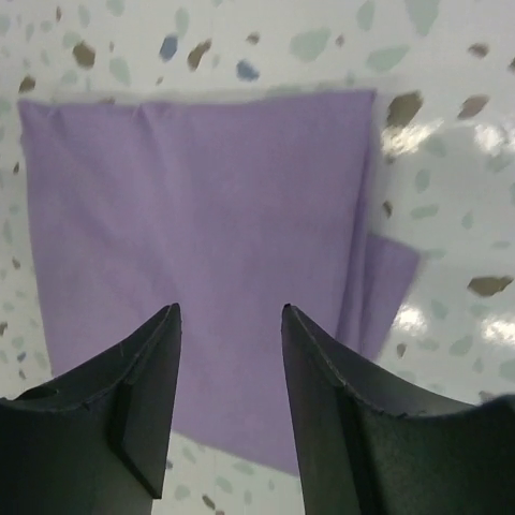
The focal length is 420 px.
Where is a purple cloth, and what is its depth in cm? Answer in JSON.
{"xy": [221, 209], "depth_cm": 25.8}
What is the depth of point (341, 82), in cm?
22.6
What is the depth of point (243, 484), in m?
0.319
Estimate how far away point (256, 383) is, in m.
0.292
